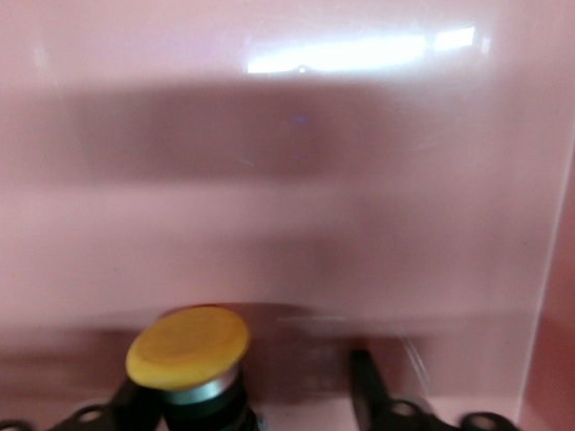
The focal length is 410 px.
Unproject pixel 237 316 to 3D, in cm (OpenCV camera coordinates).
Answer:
(-1.8, 3.6, 14.5)

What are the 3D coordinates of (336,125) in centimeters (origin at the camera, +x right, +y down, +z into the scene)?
(1.5, -2.8, 12.6)

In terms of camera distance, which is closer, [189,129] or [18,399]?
[189,129]

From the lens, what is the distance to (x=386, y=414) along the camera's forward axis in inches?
4.37

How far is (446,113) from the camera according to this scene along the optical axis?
0.12m

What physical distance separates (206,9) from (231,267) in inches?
3.23

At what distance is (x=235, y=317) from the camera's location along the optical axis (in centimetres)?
14.2

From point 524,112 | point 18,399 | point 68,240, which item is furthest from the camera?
point 18,399

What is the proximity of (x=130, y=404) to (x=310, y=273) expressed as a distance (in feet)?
0.23

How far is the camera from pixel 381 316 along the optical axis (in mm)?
144

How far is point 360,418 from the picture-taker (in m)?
0.14

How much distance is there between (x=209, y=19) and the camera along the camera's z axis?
0.392 ft

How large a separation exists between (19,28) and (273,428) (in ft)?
0.55

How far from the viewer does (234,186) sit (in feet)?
0.44

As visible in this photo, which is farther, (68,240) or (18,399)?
(18,399)

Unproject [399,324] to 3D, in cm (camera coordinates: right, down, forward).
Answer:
(4.0, 3.9, 14.5)

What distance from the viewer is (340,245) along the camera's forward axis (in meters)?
0.14

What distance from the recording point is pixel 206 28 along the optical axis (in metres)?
0.12

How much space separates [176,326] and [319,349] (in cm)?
5.3

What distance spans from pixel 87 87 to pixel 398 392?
15.4cm

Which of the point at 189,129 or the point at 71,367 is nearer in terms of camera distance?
the point at 189,129

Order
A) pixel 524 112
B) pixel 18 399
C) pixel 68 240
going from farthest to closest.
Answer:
pixel 18 399 > pixel 68 240 > pixel 524 112

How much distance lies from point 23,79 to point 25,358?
0.11 meters
